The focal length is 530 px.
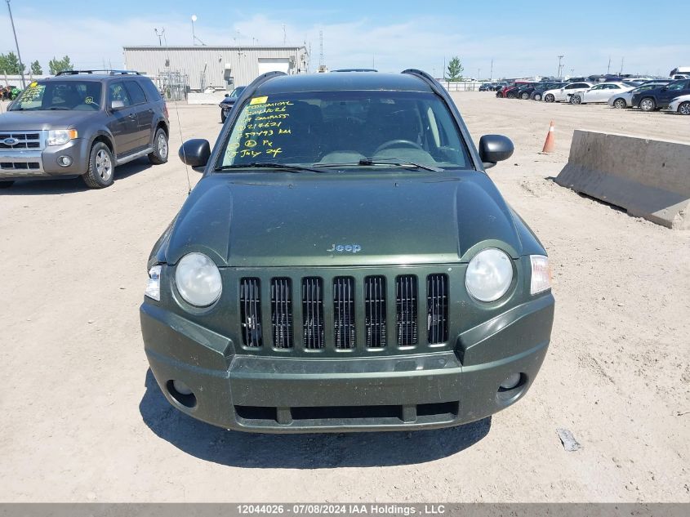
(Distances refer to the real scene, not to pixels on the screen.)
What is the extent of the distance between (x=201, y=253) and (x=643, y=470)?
95.4 inches

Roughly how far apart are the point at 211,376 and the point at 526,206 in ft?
21.5

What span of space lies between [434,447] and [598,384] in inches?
50.8

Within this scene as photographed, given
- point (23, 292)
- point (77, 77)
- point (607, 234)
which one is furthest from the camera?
point (77, 77)

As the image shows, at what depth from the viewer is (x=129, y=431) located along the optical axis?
9.74 ft

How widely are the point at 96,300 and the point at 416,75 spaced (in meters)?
3.47

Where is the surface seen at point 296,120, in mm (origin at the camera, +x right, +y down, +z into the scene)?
(-333, -953, 3637)

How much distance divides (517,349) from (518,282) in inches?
12.3

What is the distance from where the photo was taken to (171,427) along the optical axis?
301cm

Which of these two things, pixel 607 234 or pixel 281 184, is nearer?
pixel 281 184

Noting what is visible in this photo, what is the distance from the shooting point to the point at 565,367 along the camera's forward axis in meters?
3.58

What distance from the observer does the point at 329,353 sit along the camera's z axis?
2.32 meters

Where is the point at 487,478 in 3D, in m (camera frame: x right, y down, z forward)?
(0.71, 1.09, 2.61)

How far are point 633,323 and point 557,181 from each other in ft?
18.6

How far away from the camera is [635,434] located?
2906mm

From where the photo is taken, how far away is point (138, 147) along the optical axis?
11164 mm

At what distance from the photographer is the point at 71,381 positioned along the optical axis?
11.4 feet

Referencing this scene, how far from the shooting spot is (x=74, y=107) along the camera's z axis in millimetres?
9836

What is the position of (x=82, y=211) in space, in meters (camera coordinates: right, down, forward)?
(-3.96, -0.72, 7.96)

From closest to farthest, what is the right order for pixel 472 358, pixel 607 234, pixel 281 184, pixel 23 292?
pixel 472 358, pixel 281 184, pixel 23 292, pixel 607 234

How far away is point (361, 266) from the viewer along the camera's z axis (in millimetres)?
2303

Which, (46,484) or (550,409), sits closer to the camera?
(46,484)

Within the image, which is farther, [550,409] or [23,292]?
[23,292]
